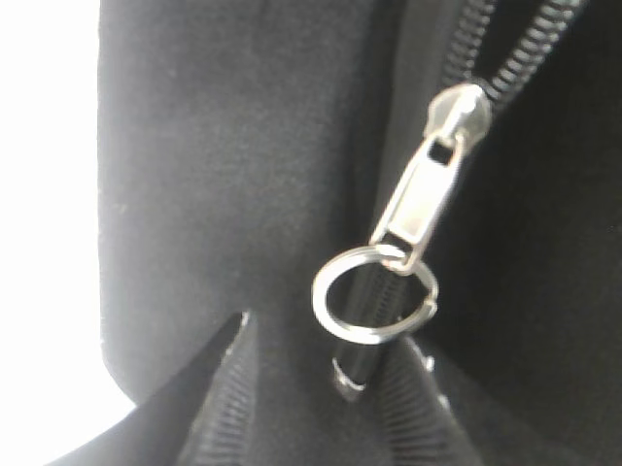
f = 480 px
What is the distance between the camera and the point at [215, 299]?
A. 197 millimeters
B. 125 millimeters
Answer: B.
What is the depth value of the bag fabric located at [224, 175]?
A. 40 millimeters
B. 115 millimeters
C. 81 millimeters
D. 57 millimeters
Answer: B.
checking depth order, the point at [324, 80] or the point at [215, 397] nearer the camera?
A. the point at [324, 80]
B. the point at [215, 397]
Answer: B.
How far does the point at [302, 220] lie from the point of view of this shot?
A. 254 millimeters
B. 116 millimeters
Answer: B.
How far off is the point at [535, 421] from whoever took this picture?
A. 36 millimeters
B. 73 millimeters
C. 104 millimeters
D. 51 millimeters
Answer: C.
